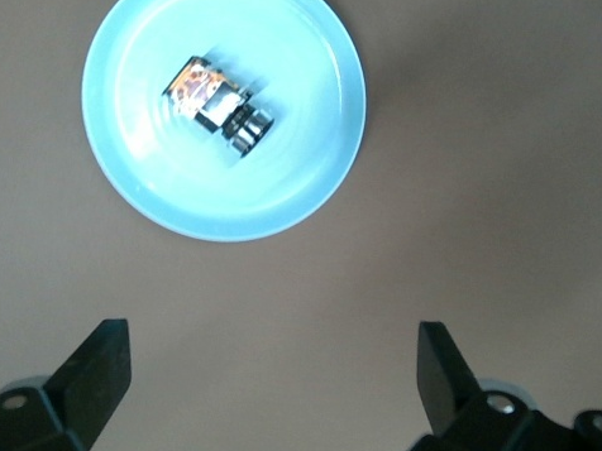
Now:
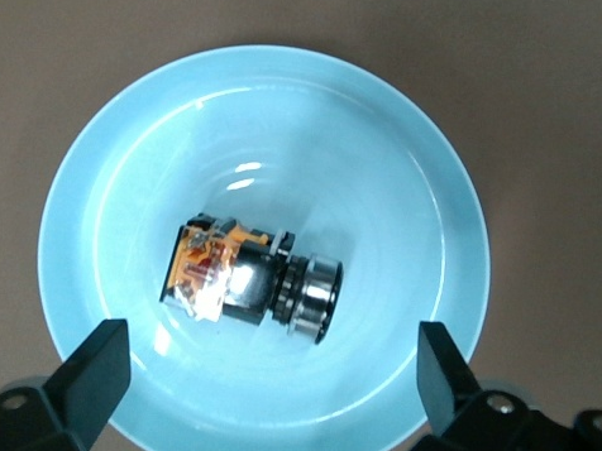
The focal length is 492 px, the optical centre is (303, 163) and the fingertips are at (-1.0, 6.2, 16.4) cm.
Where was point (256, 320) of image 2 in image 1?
[212, 130]
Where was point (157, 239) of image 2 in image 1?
[169, 60]
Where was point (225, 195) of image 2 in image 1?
[220, 53]
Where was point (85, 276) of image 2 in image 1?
[115, 65]
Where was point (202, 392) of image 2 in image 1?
[158, 166]
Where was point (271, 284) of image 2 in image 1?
[230, 112]
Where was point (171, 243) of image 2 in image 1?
[181, 63]
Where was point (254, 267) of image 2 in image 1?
[227, 97]
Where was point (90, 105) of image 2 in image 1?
out of view
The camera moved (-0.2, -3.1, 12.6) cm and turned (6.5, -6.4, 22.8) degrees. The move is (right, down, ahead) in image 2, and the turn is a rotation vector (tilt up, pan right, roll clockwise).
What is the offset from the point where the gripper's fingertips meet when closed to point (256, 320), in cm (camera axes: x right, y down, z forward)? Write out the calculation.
Match in image 1: (212, 130)
Lens distortion: small
With the camera's turn undone = (212, 130) rotated by (-6.5, 6.4, -22.8) degrees = (272, 211)
Disparity in y = 211 − 320 = -109 px
Pixels from centre = 211 − 163 = 48 px
Depth = (focal length × move down − pixels from centre × move ahead) ÷ disparity = (492 × (-3.1) − 48 × 12.6) ÷ (-109) = (-1525.2 − 604.8) ÷ (-109) = -2130 ÷ (-109) = 19.5 cm
Right of the camera = (x − centre x) × depth ÷ focal length = (256 − 303) × 19.5 ÷ 492 = -1.9 cm
Down from the camera = (y − centre y) × depth ÷ focal length = (320 − 163) × 19.5 ÷ 492 = 6.2 cm
From the fingertips = (right, down, depth) − fingertips = (-1.9, 6.2, 19.5) − (-1.0, 6.2, 16.4) = (-0.9, 0.0, 3.1) cm
Would closing now pinch that exact spot? no
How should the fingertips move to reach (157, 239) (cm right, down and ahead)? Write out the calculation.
Match in image 1: (169, 60)
Lens distortion: small
With the camera's turn undone = (169, 60) rotated by (-6.5, 6.4, -22.8) degrees = (209, 165)
Disparity in y = 165 − 239 = -74 px
Pixels from centre = 165 − 163 = 2 px
Depth = (focal length × move down − pixels from centre × move ahead) ÷ disparity = (492 × (-3.1) − 2 × 12.6) ÷ (-74) = (-1525.2 − 25.2) ÷ (-74) = -1550.4 ÷ (-74) = 21.0 cm
Right of the camera = (x − centre x) × depth ÷ focal length = (157 − 303) × 21.0 ÷ 492 = -6.2 cm
Down from the camera = (y − centre y) × depth ÷ focal length = (239 − 163) × 21.0 ÷ 492 = 3.2 cm
From the fingertips = (right, down, depth) − fingertips = (-6.2, 3.2, 21.0) − (-1.0, 6.2, 16.4) = (-5.2, -3.0, 4.6) cm
Would closing now pinch that exact spot? no
